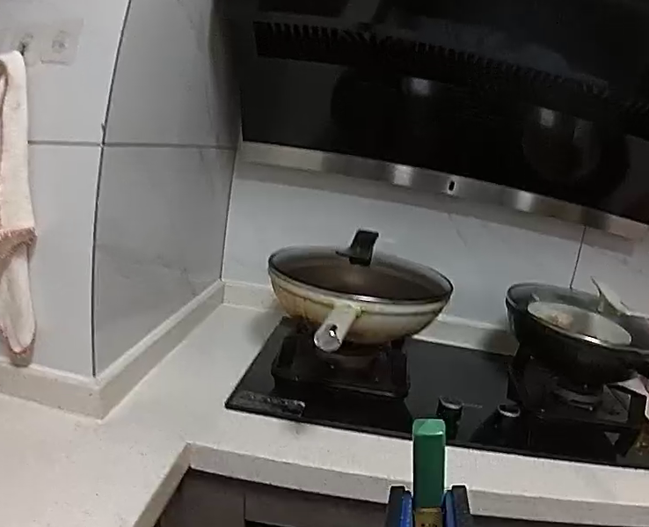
**From where this photo was taken, how far away is the white counter at <14, 519> in mm? A rough figure will do. Say it as you would aloud.**
four hundred fifty-four millimetres

**Now find how far the white counter at <14, 519> is from the point at <8, 72>. Give it in mm. A rough figure will do. Say it as you would aloud.**
five hundred twenty millimetres

**I'd like the distance from the camera to the point at <8, 72>. Give it in mm. A rough figure will do. Say it as you would aloud.**
five hundred eighty millimetres

**So how far away from us is the point at <523, 32> in this picture in mm? A rough figure will do. Say it as you would aloud.**
seven hundred forty-one millimetres

**Range to the point at <254, 313> in mm? A rough figure will do. Say it as you would aloud.**
one thousand one hundred ninety-two millimetres

